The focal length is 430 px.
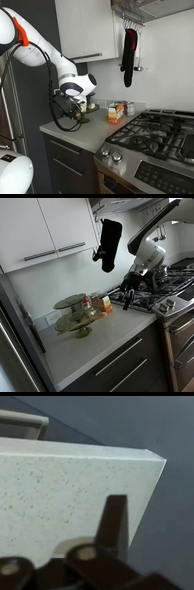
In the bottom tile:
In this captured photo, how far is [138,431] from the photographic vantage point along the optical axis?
610 millimetres

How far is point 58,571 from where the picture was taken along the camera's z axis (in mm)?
119

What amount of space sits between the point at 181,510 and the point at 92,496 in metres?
0.16

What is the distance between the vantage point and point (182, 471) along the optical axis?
1.884ft

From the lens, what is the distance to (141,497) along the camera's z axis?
22.77 inches

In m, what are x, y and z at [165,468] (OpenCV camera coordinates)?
(0.096, -0.034, 0.588)

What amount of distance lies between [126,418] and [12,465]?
296 millimetres

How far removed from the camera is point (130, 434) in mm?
616

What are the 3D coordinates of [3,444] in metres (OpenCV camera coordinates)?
(-0.075, -0.041, 0.364)

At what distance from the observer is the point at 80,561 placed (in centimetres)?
11.5

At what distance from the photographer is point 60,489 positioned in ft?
1.39

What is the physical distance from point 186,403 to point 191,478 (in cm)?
10.2

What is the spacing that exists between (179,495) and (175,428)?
9.3cm

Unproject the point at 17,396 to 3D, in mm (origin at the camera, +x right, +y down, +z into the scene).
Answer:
(-130, -161, 731)

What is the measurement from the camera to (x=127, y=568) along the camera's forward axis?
0.11m

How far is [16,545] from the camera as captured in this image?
0.41 m
